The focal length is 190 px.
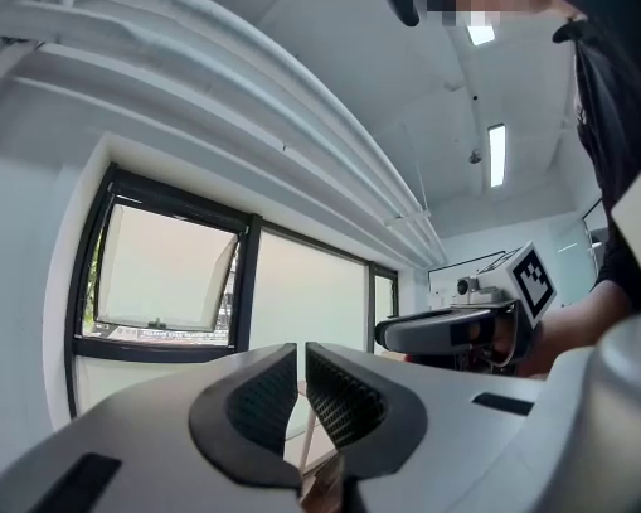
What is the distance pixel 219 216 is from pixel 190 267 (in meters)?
0.400

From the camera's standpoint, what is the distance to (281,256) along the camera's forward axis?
1474mm

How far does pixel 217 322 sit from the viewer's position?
48.21 inches

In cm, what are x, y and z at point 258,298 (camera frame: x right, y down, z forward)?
(-42.8, 29.4, 126.8)

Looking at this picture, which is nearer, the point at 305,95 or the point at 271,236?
the point at 305,95

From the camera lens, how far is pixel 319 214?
135.4 centimetres

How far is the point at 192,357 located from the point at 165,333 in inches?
12.99

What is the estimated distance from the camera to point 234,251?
121.4cm

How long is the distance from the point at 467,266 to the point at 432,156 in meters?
1.610

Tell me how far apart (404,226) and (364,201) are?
72.9cm

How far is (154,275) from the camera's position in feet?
2.990

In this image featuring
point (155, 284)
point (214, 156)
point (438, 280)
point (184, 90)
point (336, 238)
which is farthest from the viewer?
point (438, 280)

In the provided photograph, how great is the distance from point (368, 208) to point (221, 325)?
4.843ft

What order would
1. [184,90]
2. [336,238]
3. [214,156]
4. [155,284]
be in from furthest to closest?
[336,238] > [155,284] > [214,156] > [184,90]

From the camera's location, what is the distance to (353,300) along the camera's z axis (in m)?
2.136

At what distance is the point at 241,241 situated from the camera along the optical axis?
3.822 feet

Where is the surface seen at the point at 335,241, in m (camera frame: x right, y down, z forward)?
(0.139, -0.138, 1.732)

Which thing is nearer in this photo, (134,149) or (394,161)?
(134,149)

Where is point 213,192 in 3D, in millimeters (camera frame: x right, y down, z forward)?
(-601, -367, 945)

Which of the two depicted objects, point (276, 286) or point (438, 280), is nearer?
point (276, 286)

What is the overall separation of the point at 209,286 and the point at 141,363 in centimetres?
64.4

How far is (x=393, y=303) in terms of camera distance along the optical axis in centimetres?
290.4

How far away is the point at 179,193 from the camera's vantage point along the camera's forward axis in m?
0.881
